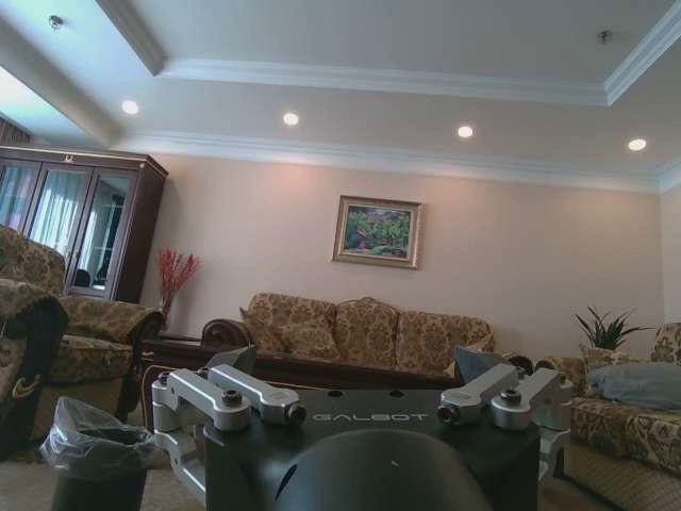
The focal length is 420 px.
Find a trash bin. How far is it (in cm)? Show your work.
Pixel: (99, 456)
Edge pixels: (41, 446), (144, 484)
Size in pixels = √((144 - 41)² + (484 - 446)²) = 110 px
True size ≈ 27.7 cm
Distance from the camera = focal length × true size / size in pixels = 420 × 27.7 / 110 = 105.8 cm
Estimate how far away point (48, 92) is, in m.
3.483
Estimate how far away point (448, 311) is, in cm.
374.6
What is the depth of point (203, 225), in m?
4.097
